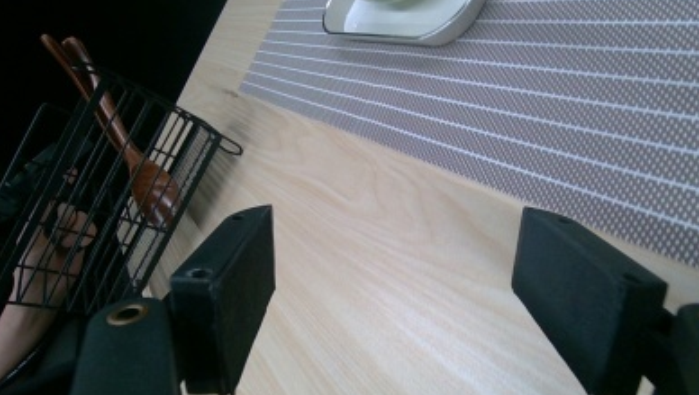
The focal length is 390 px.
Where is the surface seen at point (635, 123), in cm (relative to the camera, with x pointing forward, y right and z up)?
(15.4, 11.5, 3.0)

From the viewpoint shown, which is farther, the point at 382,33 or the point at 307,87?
the point at 307,87

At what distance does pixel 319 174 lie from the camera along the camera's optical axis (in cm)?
29.0

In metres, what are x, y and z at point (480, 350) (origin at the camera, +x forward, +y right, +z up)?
(0.168, 0.057, -0.066)

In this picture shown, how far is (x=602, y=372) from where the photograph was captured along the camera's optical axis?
69mm

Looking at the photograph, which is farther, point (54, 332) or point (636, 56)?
point (54, 332)

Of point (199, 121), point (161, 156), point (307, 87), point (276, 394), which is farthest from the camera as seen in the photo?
point (161, 156)

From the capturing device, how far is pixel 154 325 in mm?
62

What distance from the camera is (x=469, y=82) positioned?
0.221 m

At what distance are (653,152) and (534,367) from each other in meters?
0.095

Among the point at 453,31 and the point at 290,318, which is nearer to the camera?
the point at 453,31

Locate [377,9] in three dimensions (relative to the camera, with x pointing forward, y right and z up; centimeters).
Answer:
(30.2, 2.2, 14.5)

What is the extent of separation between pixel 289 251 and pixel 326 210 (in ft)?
0.144

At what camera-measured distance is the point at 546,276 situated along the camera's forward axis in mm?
87

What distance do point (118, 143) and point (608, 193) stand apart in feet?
1.264

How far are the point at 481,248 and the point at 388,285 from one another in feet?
0.186

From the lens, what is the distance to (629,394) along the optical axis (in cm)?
6.9

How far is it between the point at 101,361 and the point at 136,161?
357mm

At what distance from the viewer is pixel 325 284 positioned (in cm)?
24.8

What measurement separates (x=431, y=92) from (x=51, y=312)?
523 mm

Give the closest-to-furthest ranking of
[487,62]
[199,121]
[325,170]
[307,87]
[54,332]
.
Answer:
1. [487,62]
2. [325,170]
3. [307,87]
4. [199,121]
5. [54,332]

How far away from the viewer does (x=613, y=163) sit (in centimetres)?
15.5

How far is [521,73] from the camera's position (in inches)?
7.81
